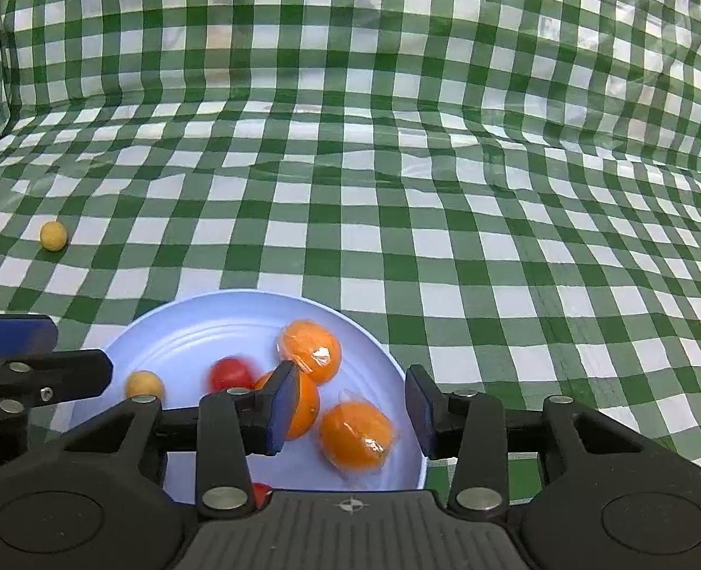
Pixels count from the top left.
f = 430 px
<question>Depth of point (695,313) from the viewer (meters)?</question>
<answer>About 0.338 m.</answer>
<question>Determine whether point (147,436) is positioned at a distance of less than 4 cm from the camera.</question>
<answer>No.</answer>
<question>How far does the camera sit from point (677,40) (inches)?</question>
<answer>The camera is 17.2 in from point (677,40).</answer>
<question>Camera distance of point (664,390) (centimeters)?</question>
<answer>About 27.1 cm.</answer>
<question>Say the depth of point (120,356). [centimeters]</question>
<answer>It's roughly 23.8 cm from the lens.</answer>
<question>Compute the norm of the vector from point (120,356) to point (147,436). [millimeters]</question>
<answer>approx 193 mm</answer>
